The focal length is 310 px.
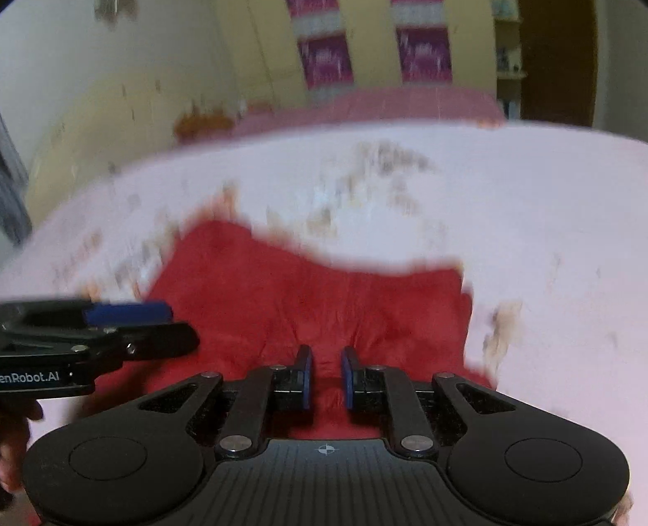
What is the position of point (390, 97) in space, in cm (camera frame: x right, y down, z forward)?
(37.1, -94.6, 155.8)

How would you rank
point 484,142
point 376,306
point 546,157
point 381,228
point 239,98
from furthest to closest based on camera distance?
1. point 239,98
2. point 484,142
3. point 546,157
4. point 381,228
5. point 376,306

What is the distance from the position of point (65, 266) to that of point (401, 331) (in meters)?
0.608

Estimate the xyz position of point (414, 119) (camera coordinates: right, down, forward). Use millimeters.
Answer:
(397, -645, 1235)

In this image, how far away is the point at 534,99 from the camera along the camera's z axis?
1998mm

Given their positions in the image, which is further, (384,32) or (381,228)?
(384,32)

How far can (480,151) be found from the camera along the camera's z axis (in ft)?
1.273

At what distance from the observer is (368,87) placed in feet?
6.858

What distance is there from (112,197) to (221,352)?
0.692 metres

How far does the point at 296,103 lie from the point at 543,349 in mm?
2580

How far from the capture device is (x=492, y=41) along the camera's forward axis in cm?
153.1

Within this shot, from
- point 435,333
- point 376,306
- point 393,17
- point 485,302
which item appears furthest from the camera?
point 393,17

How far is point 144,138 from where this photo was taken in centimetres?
145.5

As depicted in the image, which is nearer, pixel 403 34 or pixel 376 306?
pixel 376 306

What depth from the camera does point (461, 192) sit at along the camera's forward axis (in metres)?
0.324

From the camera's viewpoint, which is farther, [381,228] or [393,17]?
[393,17]

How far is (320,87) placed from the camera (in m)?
2.173

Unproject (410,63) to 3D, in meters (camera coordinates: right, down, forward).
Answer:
(0.620, -1.474, 1.871)

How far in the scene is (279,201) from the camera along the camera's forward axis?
395 mm

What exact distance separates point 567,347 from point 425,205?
0.208m

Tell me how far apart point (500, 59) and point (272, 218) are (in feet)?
8.939

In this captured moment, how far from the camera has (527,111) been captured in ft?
6.899

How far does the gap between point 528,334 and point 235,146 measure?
24.80 inches
